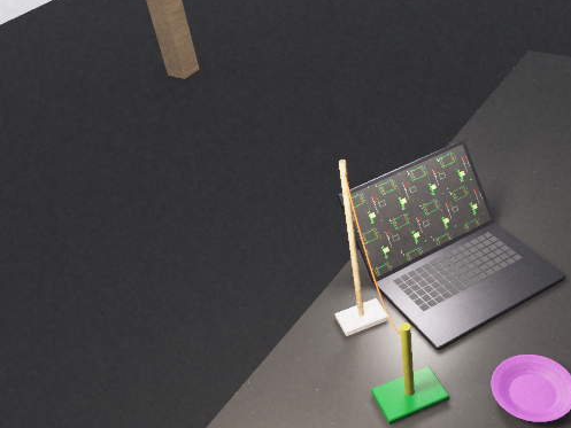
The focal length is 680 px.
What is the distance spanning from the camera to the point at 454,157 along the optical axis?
4.964 feet

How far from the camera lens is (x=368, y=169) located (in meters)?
2.867

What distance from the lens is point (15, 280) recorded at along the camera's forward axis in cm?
264.7

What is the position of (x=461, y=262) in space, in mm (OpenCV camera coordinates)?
(383, 105, 1454)

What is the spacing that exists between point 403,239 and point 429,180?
0.145 metres

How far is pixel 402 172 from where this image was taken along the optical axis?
147.4 centimetres

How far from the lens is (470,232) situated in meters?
1.520

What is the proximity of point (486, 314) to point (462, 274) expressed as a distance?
12.4 cm

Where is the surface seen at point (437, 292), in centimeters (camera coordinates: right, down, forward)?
(31.6, 16.3, 139.7)

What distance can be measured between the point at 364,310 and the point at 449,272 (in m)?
0.209

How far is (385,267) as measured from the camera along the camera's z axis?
145.5 cm

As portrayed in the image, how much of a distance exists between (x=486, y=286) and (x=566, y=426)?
13.58 inches

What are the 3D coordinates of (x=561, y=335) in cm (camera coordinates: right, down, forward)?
(52.9, 23.4, 127.0)

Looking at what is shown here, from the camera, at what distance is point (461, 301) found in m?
1.365

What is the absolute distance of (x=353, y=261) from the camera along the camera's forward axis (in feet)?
4.205

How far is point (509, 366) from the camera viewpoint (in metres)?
1.216

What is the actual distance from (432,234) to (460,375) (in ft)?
1.179
